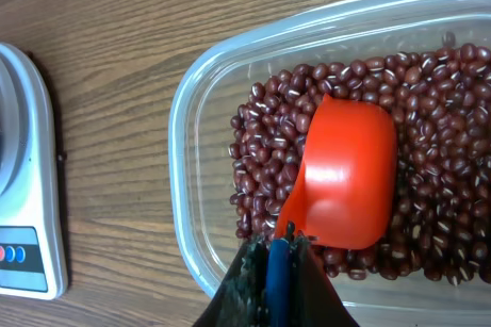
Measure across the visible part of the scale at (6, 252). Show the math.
True span ≈ 21.2 cm
Edges: (8, 45), (8, 294)
Apparent span = 294 − 45 = 249 px
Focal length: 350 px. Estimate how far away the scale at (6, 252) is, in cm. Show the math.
Depth = focal length × true span ÷ apparent span = 350 × 21.2 ÷ 249 = 29.8 cm
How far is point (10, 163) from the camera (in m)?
0.26
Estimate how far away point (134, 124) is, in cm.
25.8
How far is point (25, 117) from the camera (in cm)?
26.8
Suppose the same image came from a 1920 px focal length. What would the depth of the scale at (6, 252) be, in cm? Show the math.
Depth = focal length × true span ÷ apparent span = 1920 × 21.2 ÷ 249 = 163.5 cm
